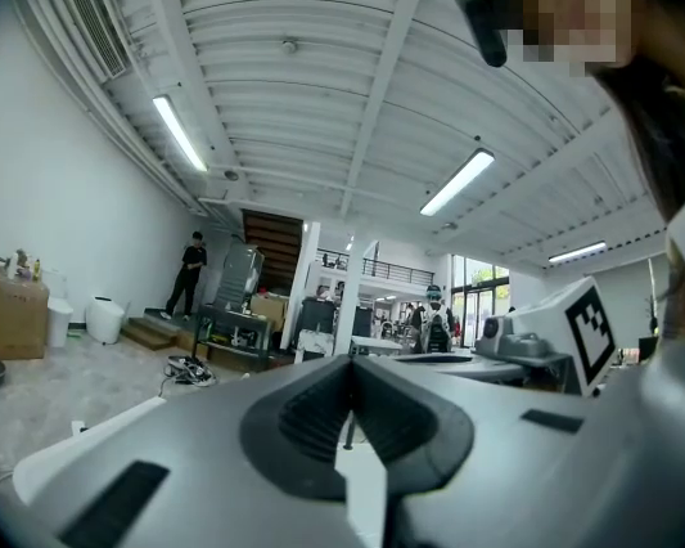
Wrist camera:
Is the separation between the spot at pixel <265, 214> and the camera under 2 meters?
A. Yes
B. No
B
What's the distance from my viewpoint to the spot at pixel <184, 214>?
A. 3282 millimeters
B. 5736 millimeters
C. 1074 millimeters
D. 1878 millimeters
A
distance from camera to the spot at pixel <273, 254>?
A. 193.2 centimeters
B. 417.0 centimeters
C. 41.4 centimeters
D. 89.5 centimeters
B
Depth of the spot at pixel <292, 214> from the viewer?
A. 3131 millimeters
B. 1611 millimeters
A
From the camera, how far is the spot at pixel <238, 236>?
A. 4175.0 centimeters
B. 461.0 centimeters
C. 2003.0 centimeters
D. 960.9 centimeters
B
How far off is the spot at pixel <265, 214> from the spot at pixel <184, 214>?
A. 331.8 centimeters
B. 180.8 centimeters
B
